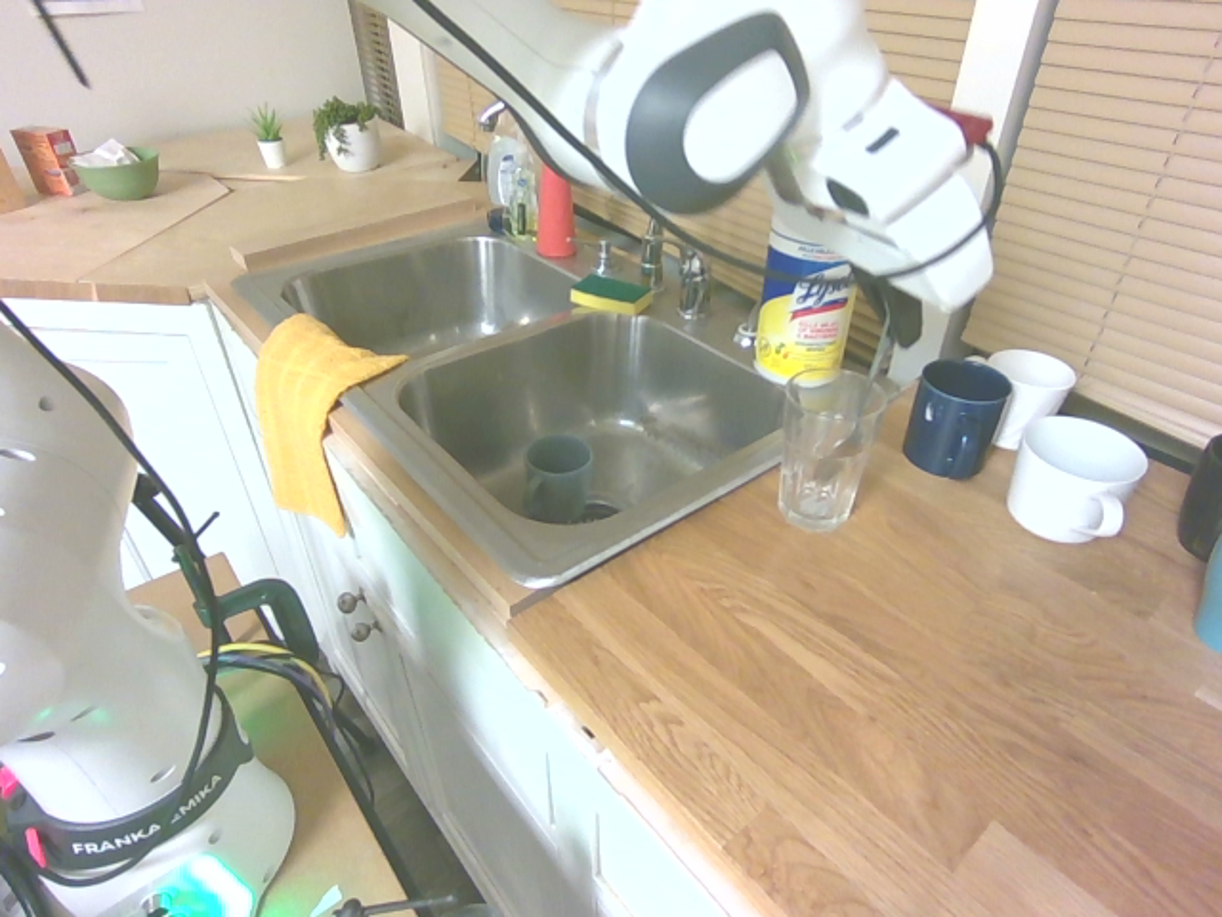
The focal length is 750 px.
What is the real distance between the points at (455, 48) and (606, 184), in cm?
10.9
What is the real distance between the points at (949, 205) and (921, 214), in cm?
1.6
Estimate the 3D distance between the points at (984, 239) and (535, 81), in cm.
27.8
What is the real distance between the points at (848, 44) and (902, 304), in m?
0.201
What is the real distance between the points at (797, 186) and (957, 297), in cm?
11.7
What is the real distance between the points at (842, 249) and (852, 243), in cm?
2.1
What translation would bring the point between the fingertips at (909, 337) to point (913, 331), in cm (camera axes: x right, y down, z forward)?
-0.3, -0.2, -1.5
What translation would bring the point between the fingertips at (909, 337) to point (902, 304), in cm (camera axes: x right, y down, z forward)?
-2.3, -1.7, -4.3
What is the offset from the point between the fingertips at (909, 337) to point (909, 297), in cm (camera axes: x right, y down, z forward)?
-1.8, -2.2, -4.4
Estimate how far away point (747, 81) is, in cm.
36.7
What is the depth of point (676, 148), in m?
0.371
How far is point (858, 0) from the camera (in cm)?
39.4
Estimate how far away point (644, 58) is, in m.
0.367
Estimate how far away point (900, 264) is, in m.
0.469
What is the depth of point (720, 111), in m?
0.369
